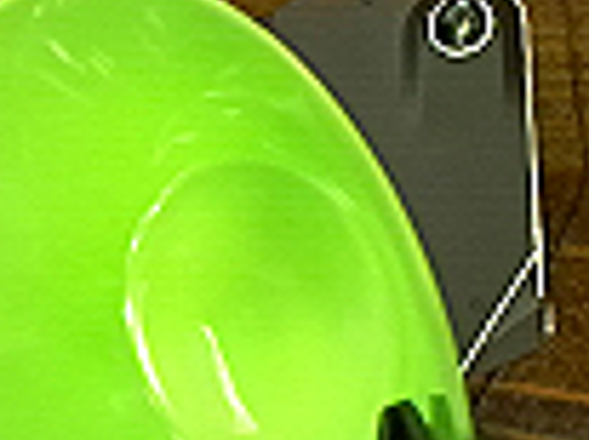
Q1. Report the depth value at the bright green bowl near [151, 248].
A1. 7.1 in

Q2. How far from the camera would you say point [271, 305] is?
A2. 6.2 in

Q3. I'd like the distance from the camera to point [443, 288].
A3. 16.2 in

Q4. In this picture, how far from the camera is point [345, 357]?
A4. 5.9 in

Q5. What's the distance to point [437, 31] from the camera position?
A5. 17.4 in

